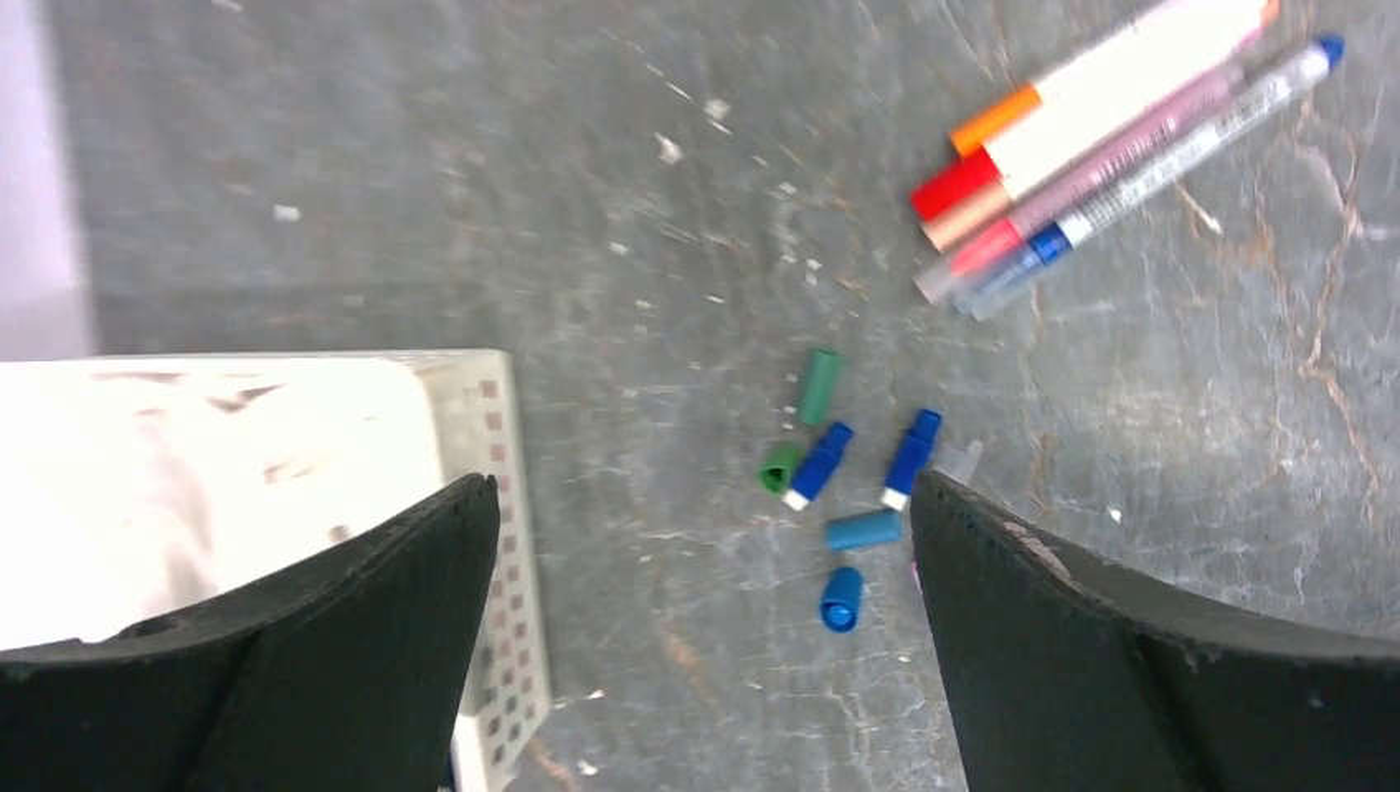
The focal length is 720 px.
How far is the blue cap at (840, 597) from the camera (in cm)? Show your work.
True size ≈ 2.7 cm
Edges: (836, 631), (844, 568)
Size in the image = √((844 − 836)² + (631 − 568)²) = 64 px
Distance = focal length × true size / size in the image = 720 × 2.7 / 64 = 30.4 cm
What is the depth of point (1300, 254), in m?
0.239
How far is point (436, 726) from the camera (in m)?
0.114
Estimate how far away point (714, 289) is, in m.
0.299
